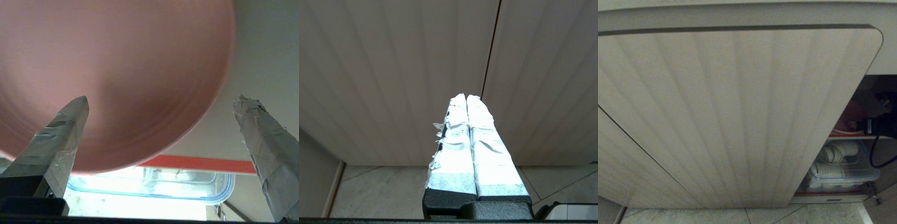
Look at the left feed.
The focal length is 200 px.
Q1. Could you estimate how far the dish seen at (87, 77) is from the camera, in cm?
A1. Around 16.0cm

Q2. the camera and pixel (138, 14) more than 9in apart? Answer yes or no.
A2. No

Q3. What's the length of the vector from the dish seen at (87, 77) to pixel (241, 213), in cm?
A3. Around 35.7cm

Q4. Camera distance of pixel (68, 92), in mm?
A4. Around 156mm

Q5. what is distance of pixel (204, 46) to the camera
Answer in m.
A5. Around 0.154m

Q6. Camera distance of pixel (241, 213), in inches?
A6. Around 14.0in

